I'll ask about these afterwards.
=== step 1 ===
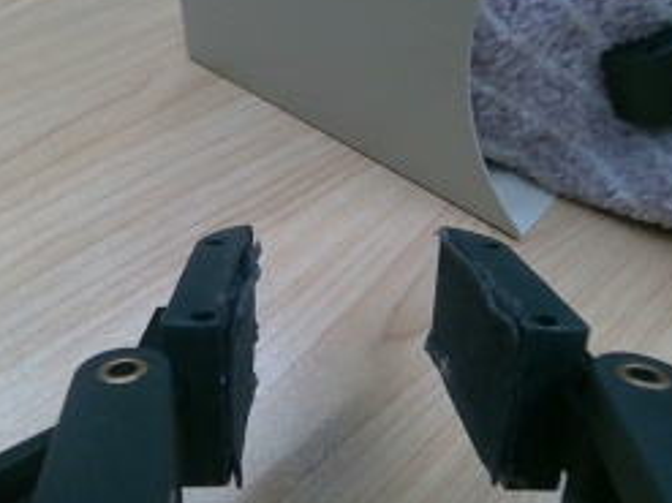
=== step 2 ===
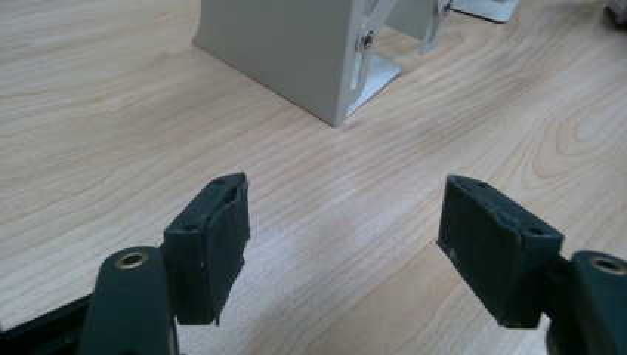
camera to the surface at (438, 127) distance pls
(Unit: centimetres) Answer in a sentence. It's 19.8 centimetres away.
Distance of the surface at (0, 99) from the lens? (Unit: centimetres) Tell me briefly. 18.5 centimetres from the camera.
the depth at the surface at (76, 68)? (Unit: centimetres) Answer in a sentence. It's roughly 20.9 centimetres from the lens.
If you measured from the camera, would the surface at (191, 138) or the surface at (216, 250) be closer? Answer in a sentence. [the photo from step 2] Pretty sure it's the surface at (216, 250).
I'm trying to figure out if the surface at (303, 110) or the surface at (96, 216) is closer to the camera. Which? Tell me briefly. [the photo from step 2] The surface at (96, 216), I think.
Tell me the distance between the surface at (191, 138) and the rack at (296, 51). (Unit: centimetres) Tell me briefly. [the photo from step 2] Roughly 7.8 centimetres.
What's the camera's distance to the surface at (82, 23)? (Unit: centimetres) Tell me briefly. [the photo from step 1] Roughly 22.9 centimetres.
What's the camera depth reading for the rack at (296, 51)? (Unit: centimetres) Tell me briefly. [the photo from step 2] Roughly 18.5 centimetres from the viewpoint.
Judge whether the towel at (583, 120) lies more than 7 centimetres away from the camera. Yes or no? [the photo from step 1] Yes.
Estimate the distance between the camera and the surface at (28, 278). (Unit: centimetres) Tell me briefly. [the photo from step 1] 14.8 centimetres or so.
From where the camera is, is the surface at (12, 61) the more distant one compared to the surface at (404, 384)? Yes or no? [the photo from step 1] Yes.
